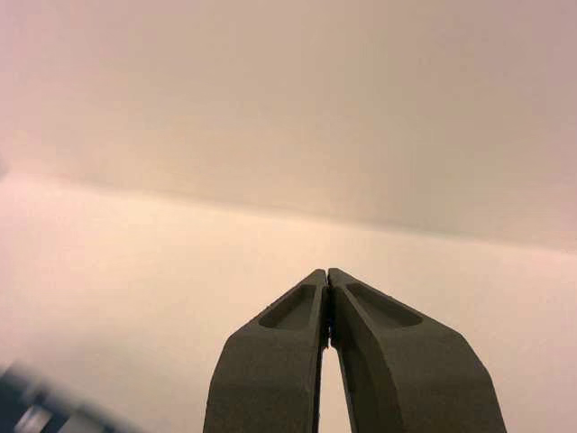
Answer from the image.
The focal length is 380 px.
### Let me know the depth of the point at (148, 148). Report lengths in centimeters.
about 64.7 cm

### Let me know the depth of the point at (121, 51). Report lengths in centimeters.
about 54.9 cm

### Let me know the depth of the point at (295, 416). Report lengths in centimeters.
about 6.9 cm

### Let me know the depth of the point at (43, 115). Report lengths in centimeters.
about 66.1 cm

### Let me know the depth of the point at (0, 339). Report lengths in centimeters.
about 53.5 cm

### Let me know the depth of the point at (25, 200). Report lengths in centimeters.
about 79.8 cm

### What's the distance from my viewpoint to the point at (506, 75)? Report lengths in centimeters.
about 44.2 cm

